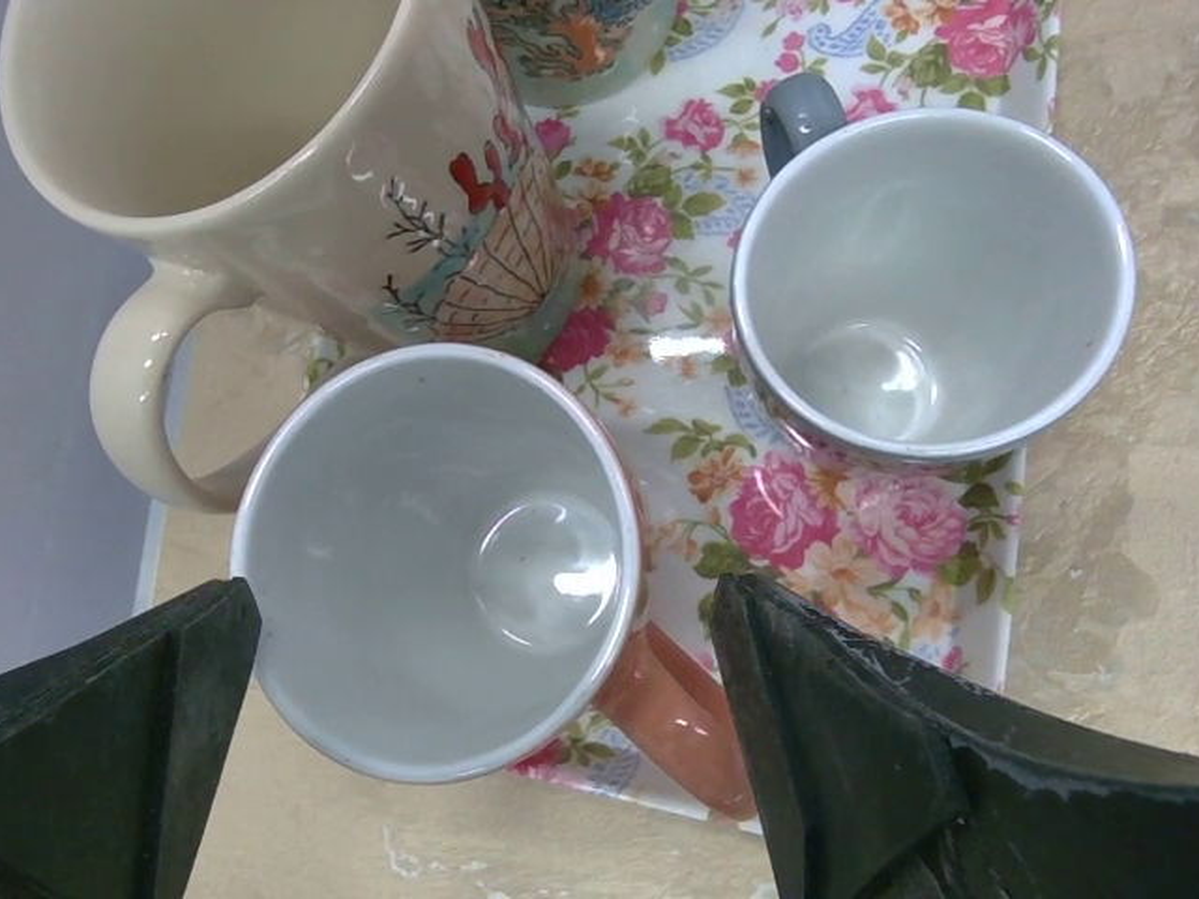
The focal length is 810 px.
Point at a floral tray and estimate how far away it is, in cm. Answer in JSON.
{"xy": [894, 544], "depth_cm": 22.2}
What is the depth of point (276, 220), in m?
0.138
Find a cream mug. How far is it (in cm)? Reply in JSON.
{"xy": [366, 107], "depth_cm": 13.0}
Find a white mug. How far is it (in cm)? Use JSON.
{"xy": [933, 263], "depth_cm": 18.8}
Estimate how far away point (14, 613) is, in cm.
27.7
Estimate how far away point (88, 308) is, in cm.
30.2
